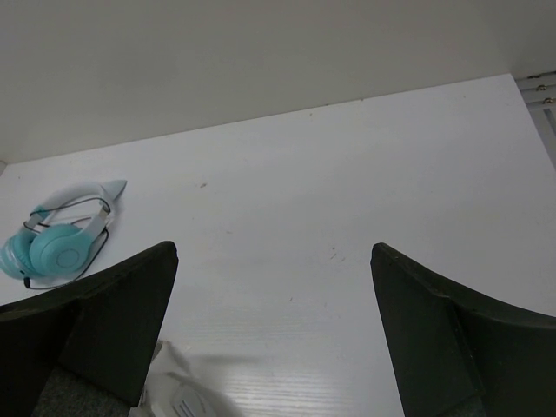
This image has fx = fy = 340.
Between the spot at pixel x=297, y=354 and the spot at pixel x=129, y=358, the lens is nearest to the spot at pixel x=129, y=358.
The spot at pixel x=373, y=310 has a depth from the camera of 413mm.
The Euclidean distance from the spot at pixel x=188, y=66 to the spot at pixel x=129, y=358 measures 544mm.
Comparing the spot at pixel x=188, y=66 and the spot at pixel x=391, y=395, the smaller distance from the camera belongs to the spot at pixel x=391, y=395.
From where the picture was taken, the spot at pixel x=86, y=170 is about 725mm away.
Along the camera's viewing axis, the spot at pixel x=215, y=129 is 671mm out.
